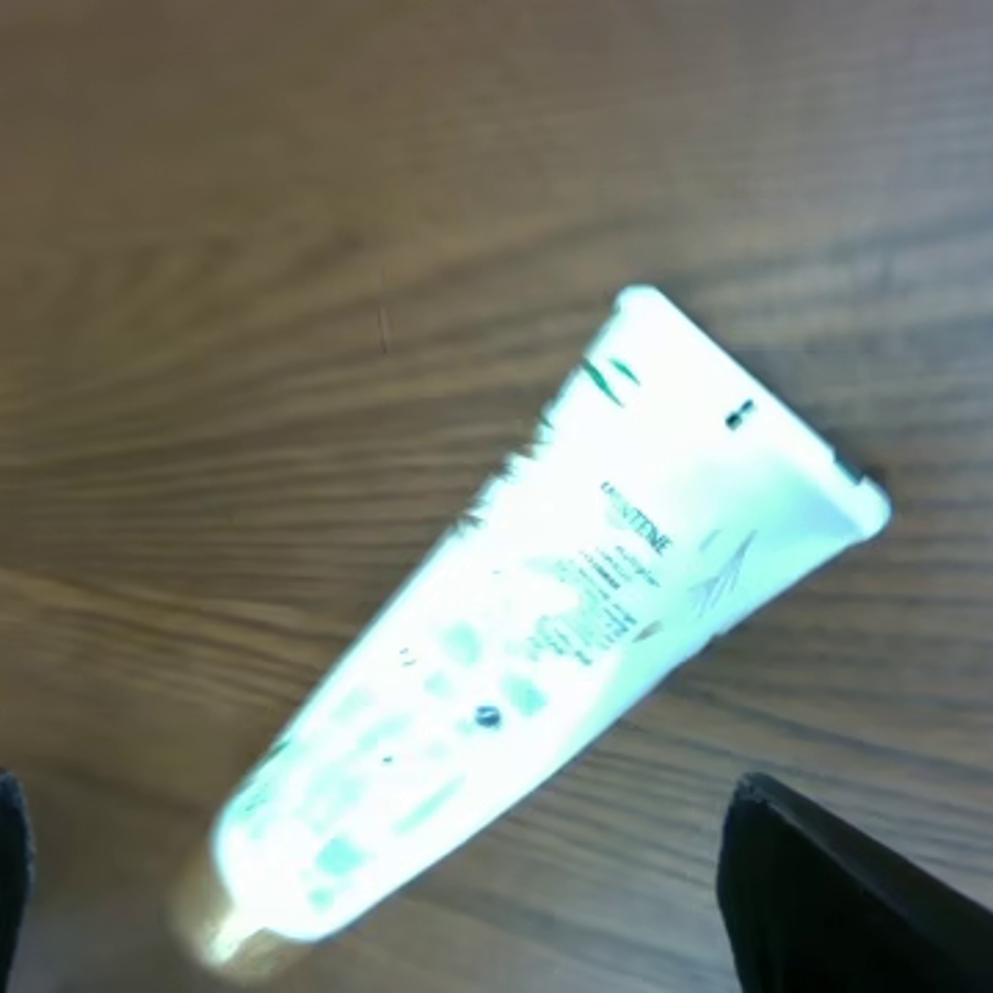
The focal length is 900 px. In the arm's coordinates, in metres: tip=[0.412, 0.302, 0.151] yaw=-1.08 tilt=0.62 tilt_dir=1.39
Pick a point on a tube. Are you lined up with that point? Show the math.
Tube: pixel (674, 500)
Where the gripper would land if it went straight down: (649, 614)
Offset right in the image ~ 0.005 m
Offset up in the image ~ 0.027 m
Image right, in the arm's axes = (cos(yaw), sin(yaw)) = (cos(-1.08), sin(-1.08)) = (0.471, -0.882)
Image up, in the arm's axes = (-sin(yaw), cos(yaw)) = (0.882, 0.471)
Move = offset right * image right + offset up * image up = 0.005 * (0.471, -0.882) + 0.027 * (0.882, 0.471) = (0.026, 0.008) m
New position = tip + move = (0.412, 0.302) + (0.026, 0.008) = (0.438, 0.310) m
Distance to move = sqrt(0.026**2 + 0.008**2) = 0.027 m
Lined up (within 0.02 m)? 0.027 >= 0.02, so no
